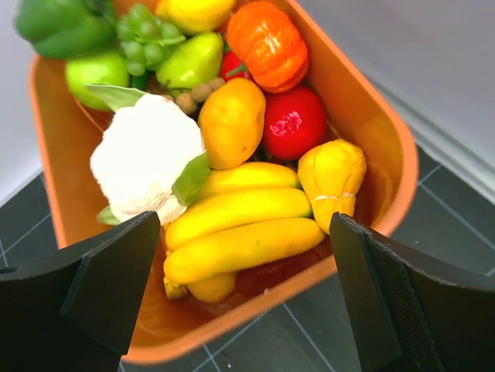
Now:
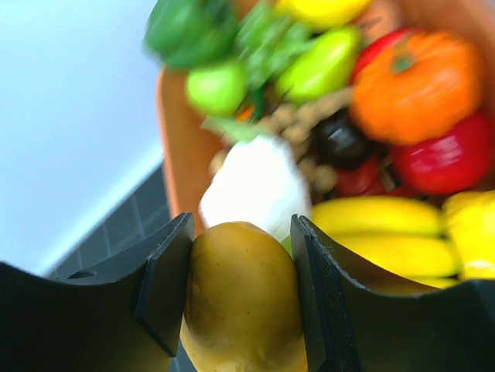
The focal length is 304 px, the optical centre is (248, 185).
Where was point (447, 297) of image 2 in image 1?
on the gripper
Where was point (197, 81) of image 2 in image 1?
[77, 71]
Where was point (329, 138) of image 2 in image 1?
hidden
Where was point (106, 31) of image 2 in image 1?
out of view
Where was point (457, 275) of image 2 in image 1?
[313, 214]
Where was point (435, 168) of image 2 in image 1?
[287, 134]
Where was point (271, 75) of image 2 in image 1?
[151, 65]
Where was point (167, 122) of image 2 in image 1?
[42, 106]
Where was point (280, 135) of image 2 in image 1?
hidden
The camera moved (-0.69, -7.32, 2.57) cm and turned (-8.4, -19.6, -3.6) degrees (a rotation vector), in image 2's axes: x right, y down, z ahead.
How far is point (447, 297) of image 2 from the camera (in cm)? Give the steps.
Same point in image 1: it moves with the camera, so can't triangulate
Depth by eye ≈ 3.6 cm
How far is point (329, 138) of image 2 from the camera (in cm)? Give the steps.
Same point in image 1: hidden, so can't triangulate
Depth by eye ≈ 29.5 cm
